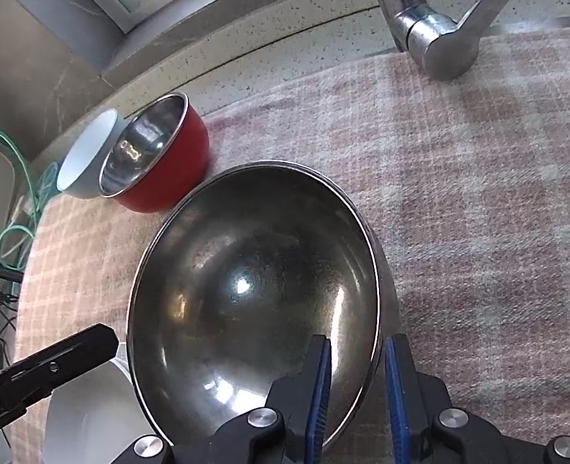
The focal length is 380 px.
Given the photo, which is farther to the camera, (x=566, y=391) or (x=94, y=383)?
(x=94, y=383)

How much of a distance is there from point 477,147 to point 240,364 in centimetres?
18.6

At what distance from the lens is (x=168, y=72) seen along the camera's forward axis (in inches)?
18.97

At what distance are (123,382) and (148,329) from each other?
8.5 cm

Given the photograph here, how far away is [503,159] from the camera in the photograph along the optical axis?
19.2cm

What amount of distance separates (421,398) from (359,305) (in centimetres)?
7.7

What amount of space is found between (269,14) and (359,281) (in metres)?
0.369

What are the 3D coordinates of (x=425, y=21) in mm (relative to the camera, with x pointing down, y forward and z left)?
(-145, 214, -88)

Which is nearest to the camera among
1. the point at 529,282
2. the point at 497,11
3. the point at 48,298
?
the point at 529,282

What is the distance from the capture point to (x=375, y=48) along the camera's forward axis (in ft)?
1.106

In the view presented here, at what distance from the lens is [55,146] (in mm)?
635

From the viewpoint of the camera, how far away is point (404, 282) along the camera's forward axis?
19.5 cm

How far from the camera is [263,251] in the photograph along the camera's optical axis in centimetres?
19.4

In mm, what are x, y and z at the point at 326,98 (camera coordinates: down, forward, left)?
(-108, 290, -31)

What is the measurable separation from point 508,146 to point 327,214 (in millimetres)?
125

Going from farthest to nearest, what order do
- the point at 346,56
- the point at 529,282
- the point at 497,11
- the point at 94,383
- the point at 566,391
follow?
1. the point at 346,56
2. the point at 94,383
3. the point at 497,11
4. the point at 529,282
5. the point at 566,391

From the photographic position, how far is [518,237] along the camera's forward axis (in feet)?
0.564

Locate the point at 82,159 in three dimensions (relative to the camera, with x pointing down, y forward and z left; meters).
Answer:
(-0.090, 0.414, 0.256)

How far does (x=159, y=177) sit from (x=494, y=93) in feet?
0.816

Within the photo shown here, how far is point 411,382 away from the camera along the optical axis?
8.8cm

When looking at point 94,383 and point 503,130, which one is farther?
point 94,383

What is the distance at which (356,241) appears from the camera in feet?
0.515

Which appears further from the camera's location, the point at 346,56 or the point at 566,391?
the point at 346,56
